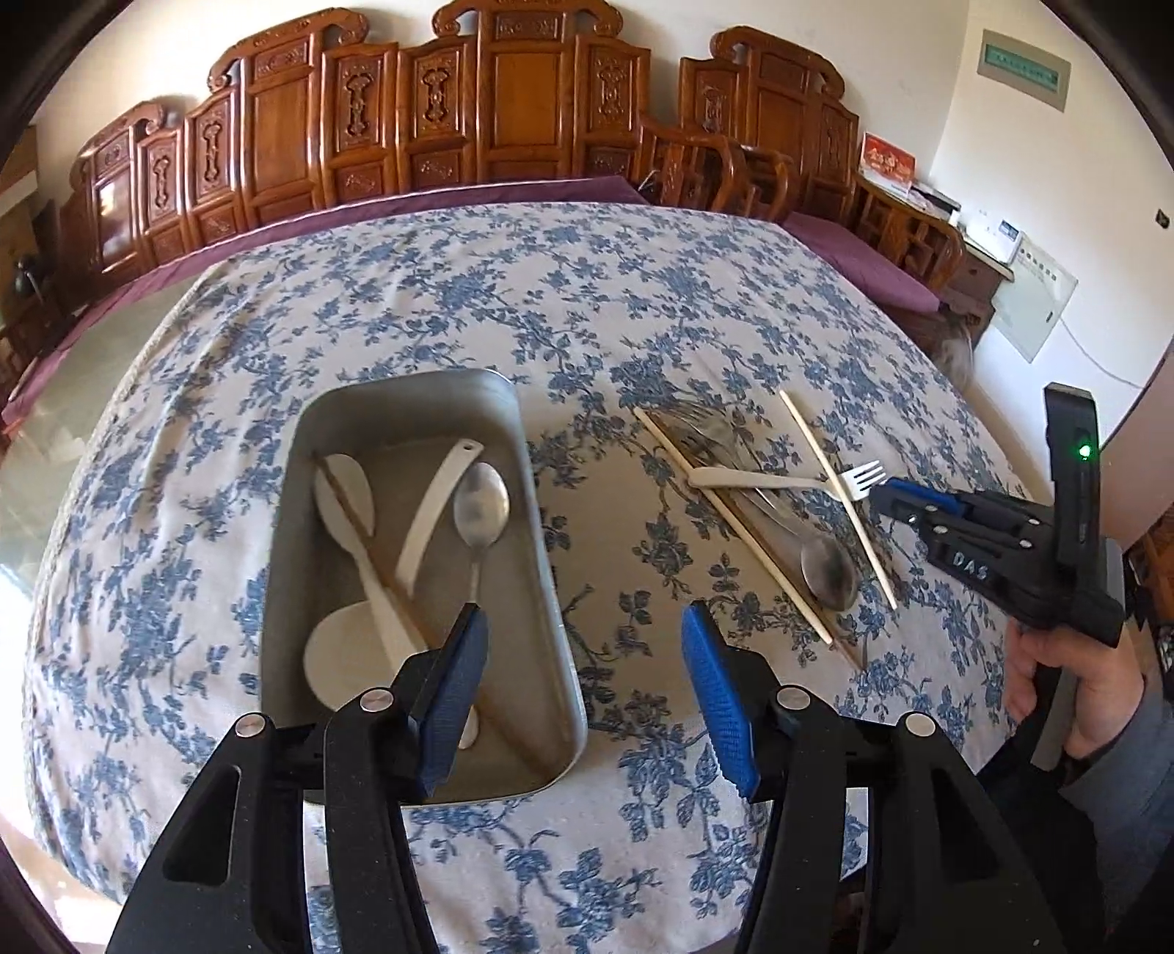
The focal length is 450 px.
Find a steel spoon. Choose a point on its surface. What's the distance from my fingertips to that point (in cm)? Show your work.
Where the fingertips would meet: pixel (585, 617), depth ≈ 13.1 cm
Steel spoon: pixel (481, 505), depth ≈ 23.5 cm
Ahead = object depth − fingertip depth = 23.5 − 13.1 = 10.4 cm
Right of the fingertips ≈ -5.5 cm
Down from the fingertips ≈ -3.1 cm
Distance = √(ahead² + right² + down²) = √(10.4² + (-5.5)² + (-3.1)²) = 12.2 cm
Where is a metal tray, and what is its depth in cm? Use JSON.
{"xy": [520, 587], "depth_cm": 22.2}
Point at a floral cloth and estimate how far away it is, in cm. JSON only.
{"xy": [588, 307], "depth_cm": 38.2}
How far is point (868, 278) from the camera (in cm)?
84.0
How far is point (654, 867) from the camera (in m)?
0.14
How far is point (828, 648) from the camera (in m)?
0.21
